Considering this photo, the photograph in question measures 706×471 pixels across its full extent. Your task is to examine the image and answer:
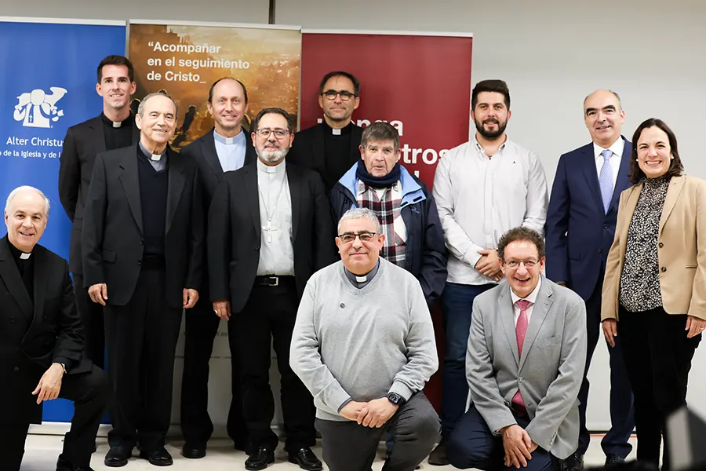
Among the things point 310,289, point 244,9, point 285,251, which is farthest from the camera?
point 244,9

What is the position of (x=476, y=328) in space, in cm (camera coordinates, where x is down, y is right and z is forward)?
(40, 53, 346)

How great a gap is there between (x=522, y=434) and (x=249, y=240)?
1571 millimetres

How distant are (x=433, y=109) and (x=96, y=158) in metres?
1.87

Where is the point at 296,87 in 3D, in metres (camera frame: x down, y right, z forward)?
(-0.83, -0.32, 4.52)

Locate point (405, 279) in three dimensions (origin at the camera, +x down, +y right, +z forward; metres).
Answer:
(0.18, 0.22, 3.29)

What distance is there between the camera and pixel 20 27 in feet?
14.7

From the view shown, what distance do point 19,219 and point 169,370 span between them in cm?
105

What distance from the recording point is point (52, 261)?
352 centimetres

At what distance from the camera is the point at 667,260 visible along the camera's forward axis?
137 inches

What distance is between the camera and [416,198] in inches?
158

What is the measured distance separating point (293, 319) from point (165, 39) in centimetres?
176

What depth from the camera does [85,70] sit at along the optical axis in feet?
14.7

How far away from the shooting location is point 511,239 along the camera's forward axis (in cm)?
339

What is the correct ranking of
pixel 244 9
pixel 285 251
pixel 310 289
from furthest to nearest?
1. pixel 244 9
2. pixel 285 251
3. pixel 310 289

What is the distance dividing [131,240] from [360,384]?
141 centimetres

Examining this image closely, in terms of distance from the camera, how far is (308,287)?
10.8 feet

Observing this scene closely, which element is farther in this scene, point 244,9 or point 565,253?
point 244,9

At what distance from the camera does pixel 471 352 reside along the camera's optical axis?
3.46m

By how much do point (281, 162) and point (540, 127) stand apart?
182 cm

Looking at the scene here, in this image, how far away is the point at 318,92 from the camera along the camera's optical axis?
4.62m

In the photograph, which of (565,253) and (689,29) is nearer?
(565,253)
